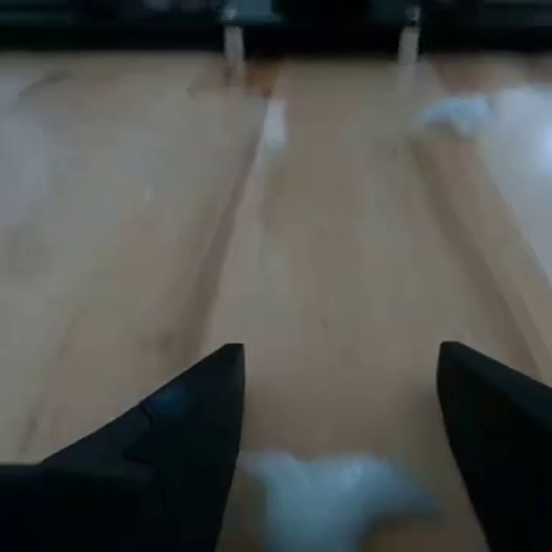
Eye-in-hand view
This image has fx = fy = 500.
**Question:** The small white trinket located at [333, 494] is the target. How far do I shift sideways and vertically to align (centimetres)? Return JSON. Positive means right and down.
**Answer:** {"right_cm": -0.4, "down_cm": 1.2}

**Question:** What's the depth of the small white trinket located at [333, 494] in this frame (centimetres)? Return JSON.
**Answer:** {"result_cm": 8.8}

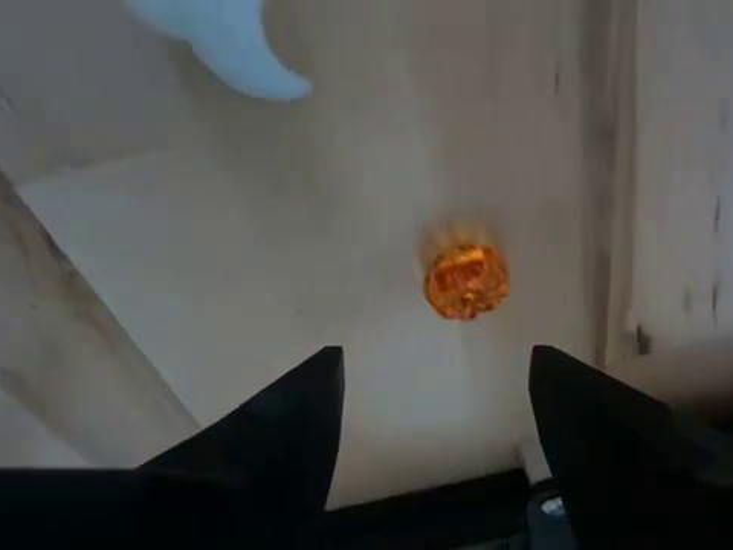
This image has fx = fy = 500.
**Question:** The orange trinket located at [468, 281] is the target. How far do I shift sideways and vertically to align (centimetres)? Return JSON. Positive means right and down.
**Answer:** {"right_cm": 1.0, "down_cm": -0.7}

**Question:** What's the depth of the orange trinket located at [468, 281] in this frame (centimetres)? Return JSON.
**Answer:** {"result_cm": 13.5}

